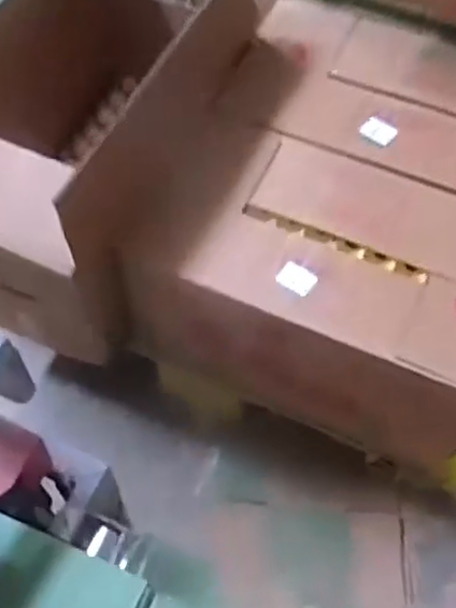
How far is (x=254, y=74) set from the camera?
133.3cm

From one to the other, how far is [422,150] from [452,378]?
0.45 metres

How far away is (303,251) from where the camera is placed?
3.629 ft

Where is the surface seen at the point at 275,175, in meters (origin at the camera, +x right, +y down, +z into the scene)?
(0.071, -0.195, 1.145)

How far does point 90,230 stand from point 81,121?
0.46 m

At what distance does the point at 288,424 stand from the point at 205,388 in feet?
0.55

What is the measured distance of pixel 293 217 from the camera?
44.82 inches

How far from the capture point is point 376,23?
52.57 inches

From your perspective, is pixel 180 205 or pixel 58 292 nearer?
pixel 58 292

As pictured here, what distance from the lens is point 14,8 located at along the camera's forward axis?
4.055 feet

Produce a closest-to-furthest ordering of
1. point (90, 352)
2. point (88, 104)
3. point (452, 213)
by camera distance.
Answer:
1. point (452, 213)
2. point (90, 352)
3. point (88, 104)

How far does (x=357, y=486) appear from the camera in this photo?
51.42 inches

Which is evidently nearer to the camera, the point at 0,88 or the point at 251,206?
the point at 251,206

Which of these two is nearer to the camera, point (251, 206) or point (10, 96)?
point (251, 206)

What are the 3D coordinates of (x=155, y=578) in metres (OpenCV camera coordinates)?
(-0.066, 0.253, 0.623)

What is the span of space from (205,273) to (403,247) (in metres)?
0.30

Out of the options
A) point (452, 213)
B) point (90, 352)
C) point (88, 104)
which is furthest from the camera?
point (88, 104)

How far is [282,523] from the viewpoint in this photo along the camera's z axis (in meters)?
1.28

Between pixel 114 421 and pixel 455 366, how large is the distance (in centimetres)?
66.1

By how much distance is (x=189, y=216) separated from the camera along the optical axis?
1.34 m

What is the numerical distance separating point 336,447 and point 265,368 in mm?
204

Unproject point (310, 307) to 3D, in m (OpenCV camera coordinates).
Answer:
(0.118, 0.008, 1.050)

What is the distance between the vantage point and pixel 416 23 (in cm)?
133.4
